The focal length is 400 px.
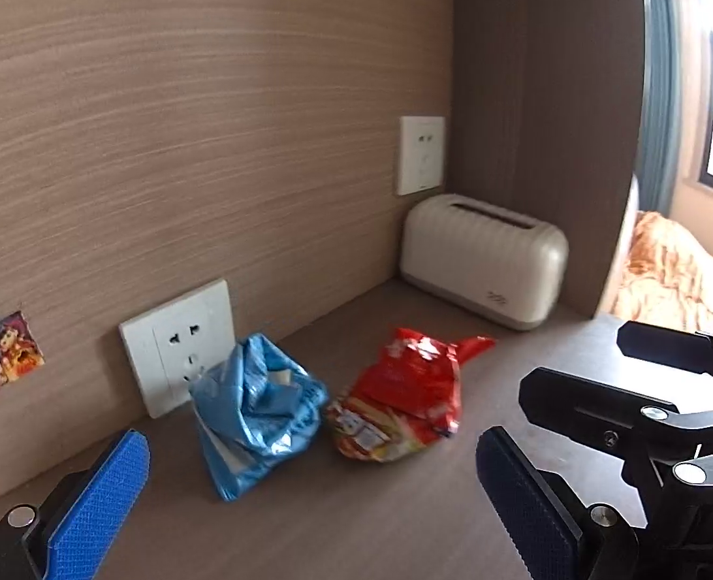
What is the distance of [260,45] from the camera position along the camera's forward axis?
232 millimetres

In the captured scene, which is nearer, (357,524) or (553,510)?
(553,510)

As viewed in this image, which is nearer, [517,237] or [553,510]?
[553,510]

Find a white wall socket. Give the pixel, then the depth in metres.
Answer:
(177, 344), 0.255 metres

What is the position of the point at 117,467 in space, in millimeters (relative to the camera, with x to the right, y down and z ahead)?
(-59, 44, 80)

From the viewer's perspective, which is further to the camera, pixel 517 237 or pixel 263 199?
pixel 517 237

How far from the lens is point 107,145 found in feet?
0.597

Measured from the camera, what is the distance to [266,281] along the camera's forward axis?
1.037ft

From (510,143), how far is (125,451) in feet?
1.498

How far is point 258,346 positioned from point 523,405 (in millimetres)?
144

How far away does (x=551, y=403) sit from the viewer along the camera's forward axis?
110mm

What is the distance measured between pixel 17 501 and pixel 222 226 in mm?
250

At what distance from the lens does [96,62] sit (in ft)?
0.514

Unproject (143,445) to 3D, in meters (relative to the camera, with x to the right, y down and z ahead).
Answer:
(-0.060, 0.044, 0.096)

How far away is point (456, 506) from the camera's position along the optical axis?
216 millimetres

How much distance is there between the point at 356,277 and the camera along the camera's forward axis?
1.349ft

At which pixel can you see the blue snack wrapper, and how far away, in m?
[256, 416], 0.206 m

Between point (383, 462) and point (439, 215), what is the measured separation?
0.254 meters

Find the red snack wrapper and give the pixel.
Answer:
(403, 403)

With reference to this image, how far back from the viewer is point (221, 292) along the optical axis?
0.274m
